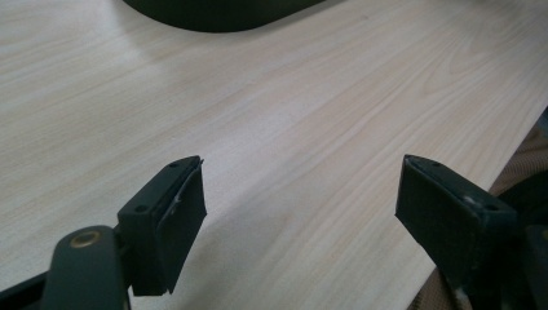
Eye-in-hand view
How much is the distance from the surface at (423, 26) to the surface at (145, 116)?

The 3D distance between the surface at (423, 26) and the surface at (145, 116) comes to 23.7 cm.

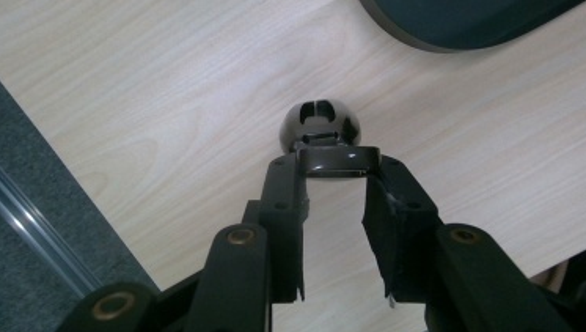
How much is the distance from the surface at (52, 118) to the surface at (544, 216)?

The 3D distance between the surface at (52, 118) and the surface at (544, 216) comes to 38.4 cm.

